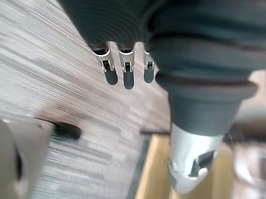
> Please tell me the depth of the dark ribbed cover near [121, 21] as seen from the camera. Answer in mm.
61 mm
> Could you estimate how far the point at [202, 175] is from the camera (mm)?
88 mm
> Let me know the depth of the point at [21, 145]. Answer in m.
0.200 m
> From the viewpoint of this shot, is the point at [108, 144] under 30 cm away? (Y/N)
N
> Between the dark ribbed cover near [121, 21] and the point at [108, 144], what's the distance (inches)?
23.0 in
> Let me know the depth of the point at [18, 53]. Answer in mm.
450 mm
